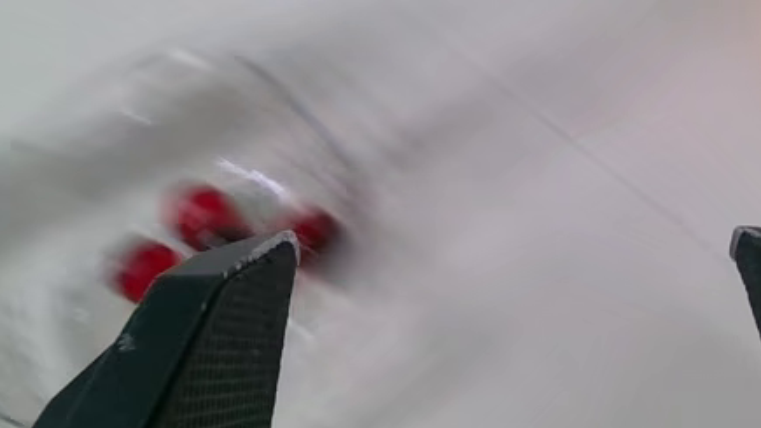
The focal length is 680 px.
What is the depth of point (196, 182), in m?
0.366
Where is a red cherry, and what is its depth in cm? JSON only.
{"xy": [203, 217], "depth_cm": 33.0}
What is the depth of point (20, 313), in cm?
32.6
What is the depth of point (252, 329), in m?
0.082
